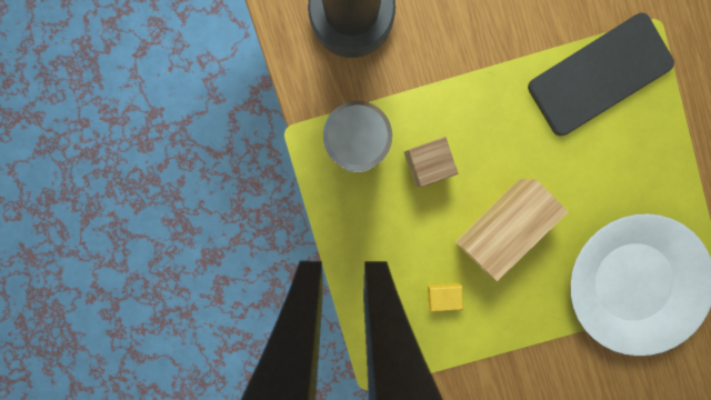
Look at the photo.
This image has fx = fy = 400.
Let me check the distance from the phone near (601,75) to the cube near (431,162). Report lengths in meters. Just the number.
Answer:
0.207
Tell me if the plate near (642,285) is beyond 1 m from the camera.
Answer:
Nope.
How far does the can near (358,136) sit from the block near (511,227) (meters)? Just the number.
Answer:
0.195
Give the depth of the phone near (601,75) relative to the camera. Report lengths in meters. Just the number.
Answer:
0.423
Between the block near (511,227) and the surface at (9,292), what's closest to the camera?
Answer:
block near (511,227)
